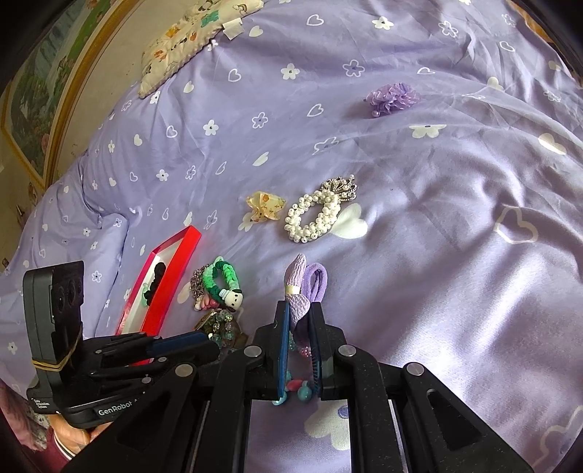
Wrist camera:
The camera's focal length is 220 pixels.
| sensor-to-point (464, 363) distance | 7.5 centimetres |
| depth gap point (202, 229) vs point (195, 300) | 13.9 centimetres |
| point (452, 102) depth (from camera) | 20.2 centimetres |
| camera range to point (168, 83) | 44.3 centimetres |
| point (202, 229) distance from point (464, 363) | 43.2 centimetres |
